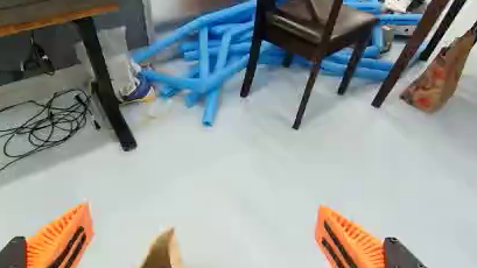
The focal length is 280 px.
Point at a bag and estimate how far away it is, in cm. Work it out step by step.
Pixel: (433, 89)
Edge pixels: (415, 106), (474, 43)
Size in the image = √((474 − 415)² + (106 − 43)²) = 86 px
Physical size ≈ 42.9 cm
Distance = focal length × physical size / size in the image = 280 × 42.9 / 86 = 139.7 cm
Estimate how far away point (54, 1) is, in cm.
84.3
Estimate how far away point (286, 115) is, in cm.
146.6
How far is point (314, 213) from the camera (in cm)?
109.0
